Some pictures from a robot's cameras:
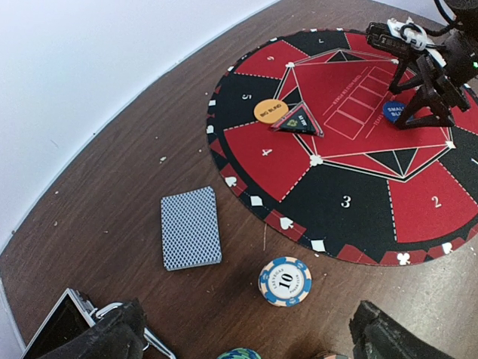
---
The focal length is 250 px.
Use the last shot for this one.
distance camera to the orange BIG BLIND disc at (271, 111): 34.7 centimeters
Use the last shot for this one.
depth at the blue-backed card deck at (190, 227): 26.5 centimeters
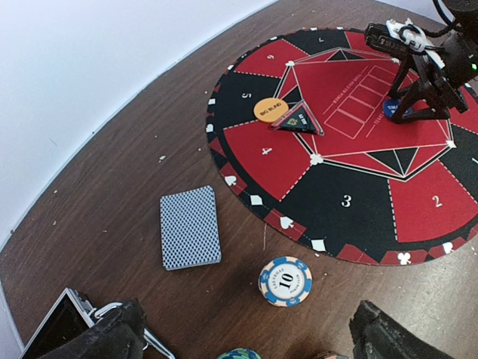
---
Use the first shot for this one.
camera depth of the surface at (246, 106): 36.7 centimeters
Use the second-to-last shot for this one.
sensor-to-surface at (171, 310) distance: 23.5 centimeters
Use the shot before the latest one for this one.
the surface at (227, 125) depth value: 35.3 centimeters
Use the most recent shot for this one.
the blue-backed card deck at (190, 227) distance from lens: 26.3 centimeters
